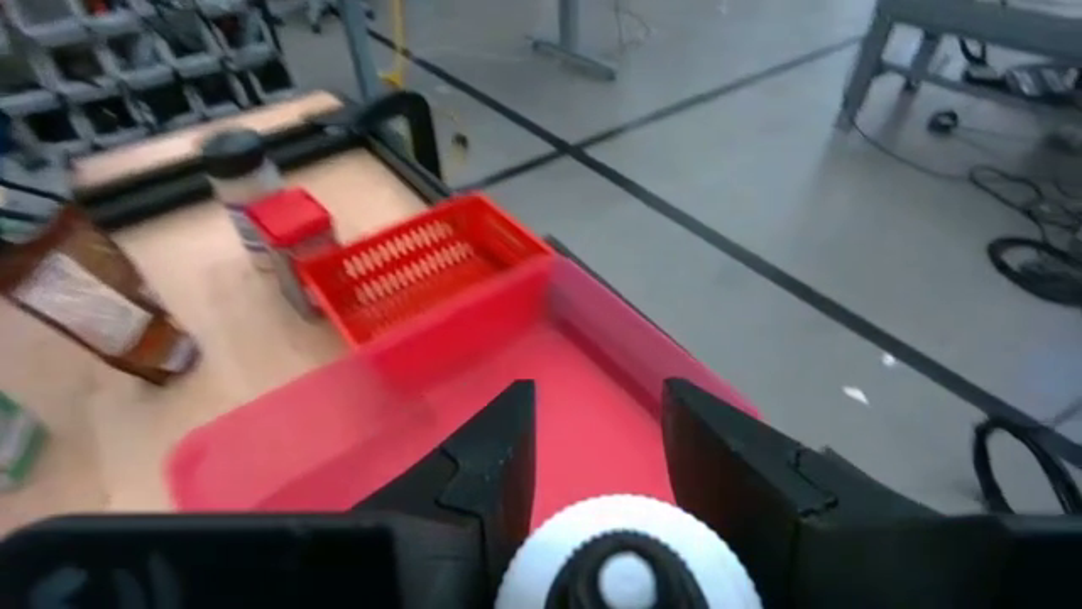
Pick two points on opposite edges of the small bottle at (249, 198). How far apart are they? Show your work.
True span ≈ 4.9 cm
Edge pixels: (226, 211), (283, 180)
Span in pixels = √((283 − 226)² + (211 − 180)²) = 65 px
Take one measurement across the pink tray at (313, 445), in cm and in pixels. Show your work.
True span ≈ 27.6 cm
Edge pixels: (171, 457), (698, 363)
Span in pixels = √((698 − 171)² + (457 − 363)²) = 535 px
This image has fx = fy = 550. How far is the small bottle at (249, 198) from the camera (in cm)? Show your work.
Depth = focal length × true span / span in pixels = 550 × 4.9 / 65 = 41.5 cm
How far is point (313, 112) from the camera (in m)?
0.64
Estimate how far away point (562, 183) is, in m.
2.15
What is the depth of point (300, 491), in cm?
32.2
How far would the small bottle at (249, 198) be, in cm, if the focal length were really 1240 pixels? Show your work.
Depth = focal length × true span / span in pixels = 1240 × 4.9 / 65 = 93.5 cm
